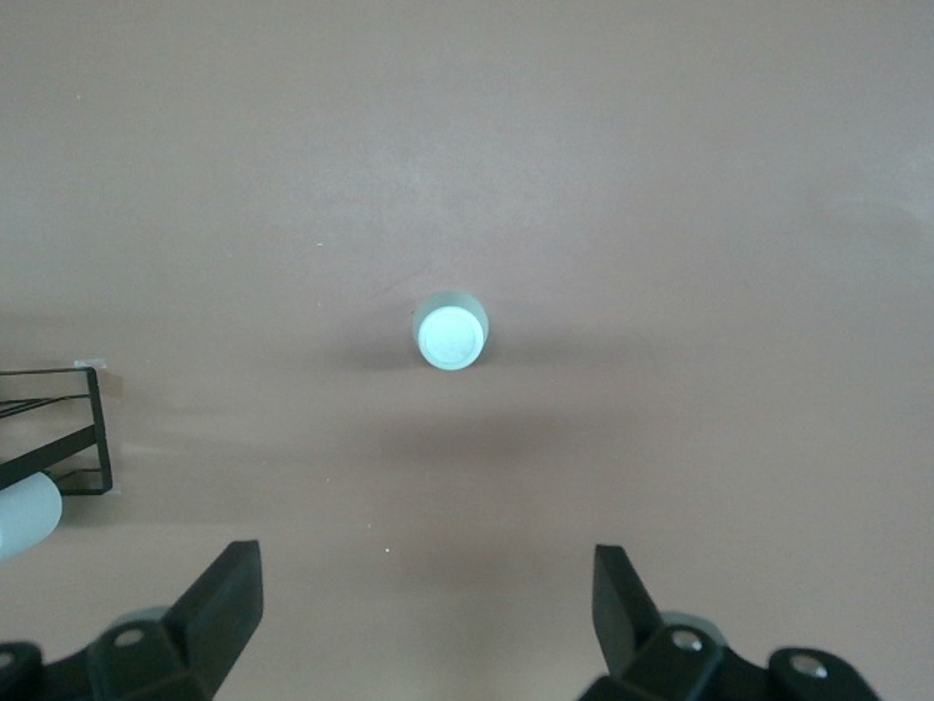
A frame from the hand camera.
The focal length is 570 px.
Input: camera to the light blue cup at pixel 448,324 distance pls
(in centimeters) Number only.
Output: 48.4
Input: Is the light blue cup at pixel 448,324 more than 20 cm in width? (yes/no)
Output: no
